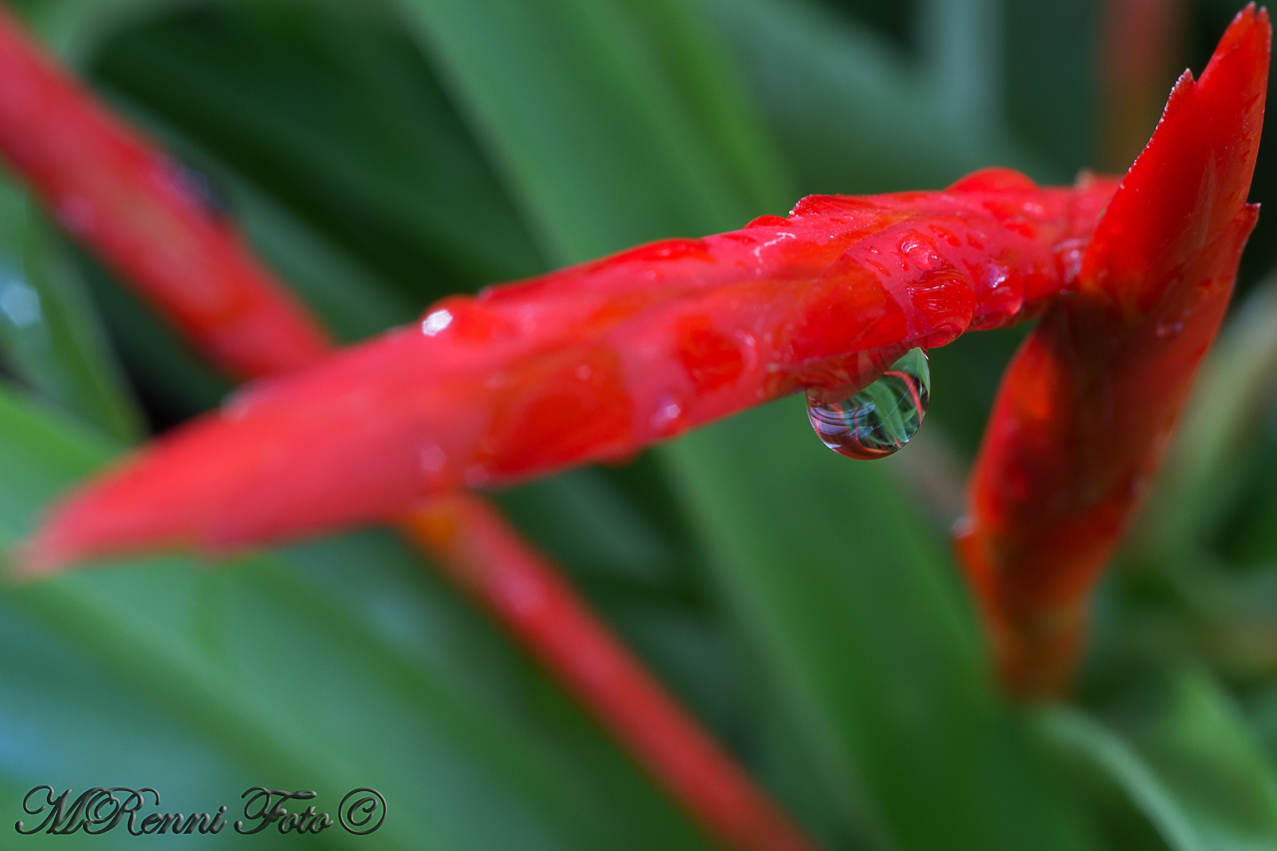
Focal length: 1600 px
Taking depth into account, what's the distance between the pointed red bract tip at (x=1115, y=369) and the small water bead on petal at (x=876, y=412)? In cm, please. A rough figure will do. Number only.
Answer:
1
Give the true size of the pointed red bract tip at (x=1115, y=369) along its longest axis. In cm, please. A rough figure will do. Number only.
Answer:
3
